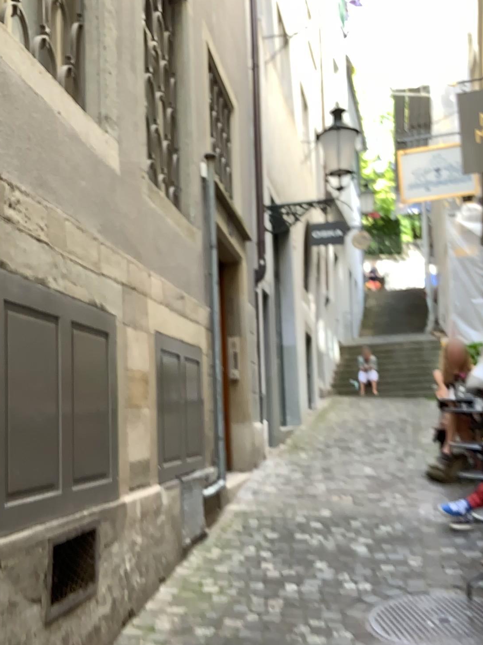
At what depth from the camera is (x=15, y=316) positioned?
7.99 feet

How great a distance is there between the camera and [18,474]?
7.77 ft

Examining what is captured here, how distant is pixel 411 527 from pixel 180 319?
2146 mm

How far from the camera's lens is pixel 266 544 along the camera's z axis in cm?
458

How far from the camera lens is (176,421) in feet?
14.5

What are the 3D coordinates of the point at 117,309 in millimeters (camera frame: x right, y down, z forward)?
(-599, -63, 3443)

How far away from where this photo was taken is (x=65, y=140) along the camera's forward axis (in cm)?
299

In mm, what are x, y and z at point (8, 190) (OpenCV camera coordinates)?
(-804, -455, 2467)

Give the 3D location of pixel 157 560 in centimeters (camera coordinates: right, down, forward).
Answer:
(-45, 127, 375)

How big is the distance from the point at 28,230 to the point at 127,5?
2029 millimetres

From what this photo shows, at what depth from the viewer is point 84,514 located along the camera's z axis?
283cm

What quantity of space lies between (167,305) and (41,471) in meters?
1.95

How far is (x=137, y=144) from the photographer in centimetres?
402

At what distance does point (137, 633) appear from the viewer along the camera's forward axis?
311 centimetres

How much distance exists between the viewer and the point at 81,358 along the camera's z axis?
2953mm

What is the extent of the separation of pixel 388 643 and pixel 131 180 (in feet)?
8.57
